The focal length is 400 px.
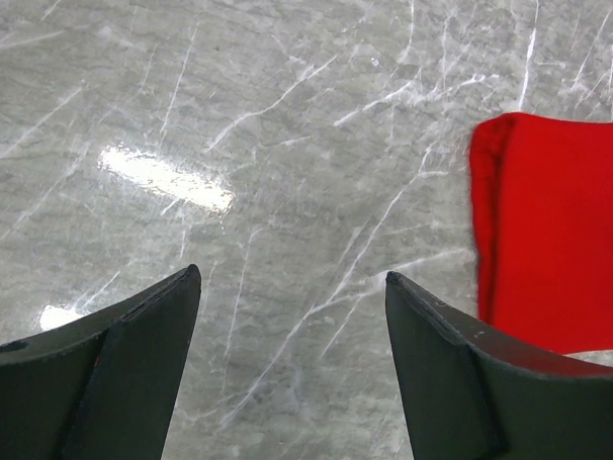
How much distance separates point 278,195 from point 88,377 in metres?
0.237

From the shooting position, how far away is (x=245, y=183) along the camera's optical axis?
29.9cm

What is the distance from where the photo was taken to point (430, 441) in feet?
0.311

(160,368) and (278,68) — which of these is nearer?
(160,368)

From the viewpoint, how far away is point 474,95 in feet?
1.159

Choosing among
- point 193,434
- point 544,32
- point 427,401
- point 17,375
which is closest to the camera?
point 17,375

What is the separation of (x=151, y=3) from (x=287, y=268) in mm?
219

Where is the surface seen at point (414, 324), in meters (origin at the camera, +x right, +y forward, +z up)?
(0.030, 0.110, -0.026)

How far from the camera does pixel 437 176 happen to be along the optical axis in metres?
0.341

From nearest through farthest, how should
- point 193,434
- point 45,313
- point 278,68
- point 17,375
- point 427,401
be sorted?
1. point 17,375
2. point 427,401
3. point 45,313
4. point 193,434
5. point 278,68

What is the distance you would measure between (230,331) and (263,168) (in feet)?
0.409

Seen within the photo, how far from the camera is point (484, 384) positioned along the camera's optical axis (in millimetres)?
67

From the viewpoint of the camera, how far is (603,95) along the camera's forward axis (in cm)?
39.1

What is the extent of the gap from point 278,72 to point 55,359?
283 millimetres

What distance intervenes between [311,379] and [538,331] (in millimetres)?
210

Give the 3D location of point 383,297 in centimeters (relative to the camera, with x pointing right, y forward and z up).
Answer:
(6.3, 32.4, -5.5)

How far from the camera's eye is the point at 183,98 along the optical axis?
0.290m

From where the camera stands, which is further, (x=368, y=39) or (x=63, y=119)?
(x=368, y=39)

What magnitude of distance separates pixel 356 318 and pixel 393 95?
188 millimetres

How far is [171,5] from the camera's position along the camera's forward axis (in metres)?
0.290

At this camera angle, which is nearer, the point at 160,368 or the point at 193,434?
the point at 160,368

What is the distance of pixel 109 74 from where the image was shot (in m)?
0.278

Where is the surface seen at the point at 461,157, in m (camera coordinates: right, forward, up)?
(0.137, 0.347, 0.064)
